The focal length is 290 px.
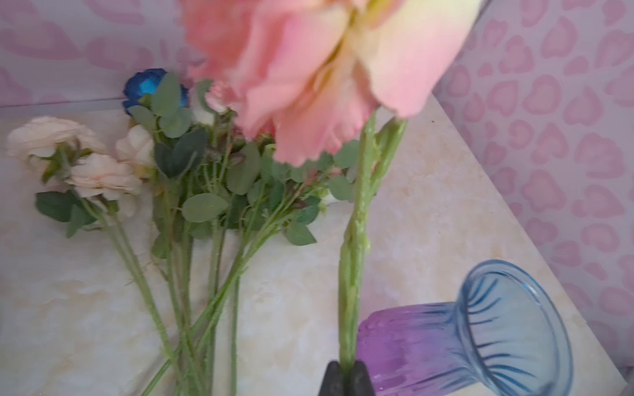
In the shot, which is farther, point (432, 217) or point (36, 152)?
point (432, 217)

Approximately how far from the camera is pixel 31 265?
0.34 m

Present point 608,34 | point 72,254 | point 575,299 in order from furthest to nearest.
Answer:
point 575,299
point 608,34
point 72,254

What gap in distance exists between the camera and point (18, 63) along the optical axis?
39.8 centimetres

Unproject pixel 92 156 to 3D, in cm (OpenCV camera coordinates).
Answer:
(-24.3, -4.1, 35.1)

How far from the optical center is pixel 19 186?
37.3cm

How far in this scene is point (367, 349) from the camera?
336 millimetres

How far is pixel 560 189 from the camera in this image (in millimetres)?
563

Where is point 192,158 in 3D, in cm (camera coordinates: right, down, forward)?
(-14.9, -4.4, 37.8)

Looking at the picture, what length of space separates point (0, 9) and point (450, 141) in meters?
0.71

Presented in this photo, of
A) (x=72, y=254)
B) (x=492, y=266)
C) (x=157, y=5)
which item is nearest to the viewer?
(x=492, y=266)

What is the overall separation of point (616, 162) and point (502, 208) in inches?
7.79

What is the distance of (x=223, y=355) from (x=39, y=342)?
0.553ft

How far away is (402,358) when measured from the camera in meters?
0.28

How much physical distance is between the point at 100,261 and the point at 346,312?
36.8 centimetres

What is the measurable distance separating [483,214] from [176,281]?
54.7cm

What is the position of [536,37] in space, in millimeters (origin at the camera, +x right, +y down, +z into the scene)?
(431, -292, 549)

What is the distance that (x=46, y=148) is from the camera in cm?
32.8

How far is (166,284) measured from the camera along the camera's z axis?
36.1 centimetres

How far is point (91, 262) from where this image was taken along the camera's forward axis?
35.3 centimetres

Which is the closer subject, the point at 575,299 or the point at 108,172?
the point at 108,172

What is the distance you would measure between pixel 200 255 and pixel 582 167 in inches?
26.97

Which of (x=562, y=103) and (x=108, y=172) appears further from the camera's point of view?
(x=562, y=103)
